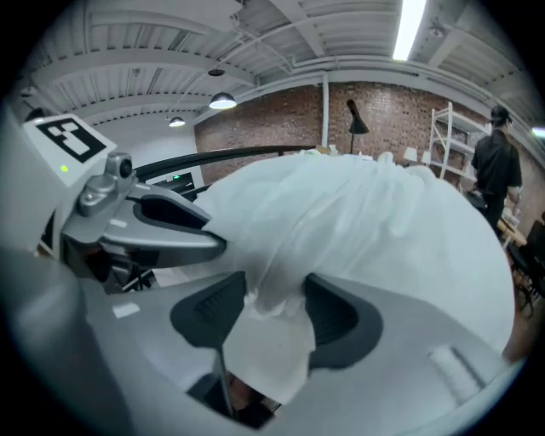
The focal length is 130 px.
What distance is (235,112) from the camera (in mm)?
3341

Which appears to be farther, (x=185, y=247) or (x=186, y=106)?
(x=186, y=106)

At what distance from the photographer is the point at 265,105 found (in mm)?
2778

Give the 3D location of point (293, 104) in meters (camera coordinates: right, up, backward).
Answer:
(0.438, 2.490, -2.433)

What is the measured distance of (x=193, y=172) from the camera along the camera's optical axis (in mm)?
5384

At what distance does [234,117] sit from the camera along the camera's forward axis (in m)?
3.431

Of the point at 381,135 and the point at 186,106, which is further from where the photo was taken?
the point at 186,106

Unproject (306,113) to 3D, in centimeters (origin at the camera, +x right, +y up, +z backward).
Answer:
(70.4, 218.6, -239.6)

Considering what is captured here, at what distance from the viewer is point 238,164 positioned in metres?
4.136

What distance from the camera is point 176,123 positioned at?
3106 millimetres

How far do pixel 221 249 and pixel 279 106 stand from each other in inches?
142.94

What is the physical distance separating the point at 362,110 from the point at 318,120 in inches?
36.07

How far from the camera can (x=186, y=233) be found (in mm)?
92

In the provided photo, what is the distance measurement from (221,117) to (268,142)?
2257 mm

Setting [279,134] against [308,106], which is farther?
[279,134]

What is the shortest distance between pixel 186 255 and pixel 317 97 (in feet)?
10.956

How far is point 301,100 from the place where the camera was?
7.558ft

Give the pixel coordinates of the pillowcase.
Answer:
(281, 272)
